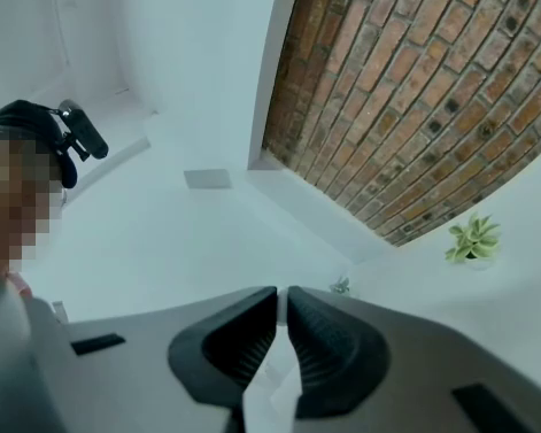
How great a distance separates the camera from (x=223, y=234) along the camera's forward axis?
0.80 m

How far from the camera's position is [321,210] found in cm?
77.1

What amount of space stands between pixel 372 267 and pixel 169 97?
51.01 inches

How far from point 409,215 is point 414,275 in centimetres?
33.7

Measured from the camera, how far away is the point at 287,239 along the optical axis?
84.5cm

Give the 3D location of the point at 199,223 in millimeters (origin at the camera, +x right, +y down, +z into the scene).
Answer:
(-341, 36, 807)

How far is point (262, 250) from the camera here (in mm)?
800

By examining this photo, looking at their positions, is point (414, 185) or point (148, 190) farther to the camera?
point (148, 190)

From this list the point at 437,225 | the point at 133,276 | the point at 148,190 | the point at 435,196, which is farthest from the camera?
the point at 148,190

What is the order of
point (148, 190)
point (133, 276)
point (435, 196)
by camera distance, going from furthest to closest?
1. point (148, 190)
2. point (133, 276)
3. point (435, 196)

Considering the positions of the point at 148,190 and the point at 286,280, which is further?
the point at 148,190

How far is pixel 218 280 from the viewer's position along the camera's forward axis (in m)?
0.71

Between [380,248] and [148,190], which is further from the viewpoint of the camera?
[148,190]

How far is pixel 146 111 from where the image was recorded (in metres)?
1.02

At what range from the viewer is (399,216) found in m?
0.60

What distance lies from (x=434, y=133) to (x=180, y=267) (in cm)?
102.8

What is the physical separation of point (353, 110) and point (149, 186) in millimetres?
1019

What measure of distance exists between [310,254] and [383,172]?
492 mm

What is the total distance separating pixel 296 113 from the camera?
1.957 feet

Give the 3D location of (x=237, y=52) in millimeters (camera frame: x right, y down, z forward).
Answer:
(-113, -508, 406)

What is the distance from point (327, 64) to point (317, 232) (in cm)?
62.3

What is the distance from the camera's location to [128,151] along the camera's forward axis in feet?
2.86

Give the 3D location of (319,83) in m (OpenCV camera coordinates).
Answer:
(0.159, -0.437, 0.463)
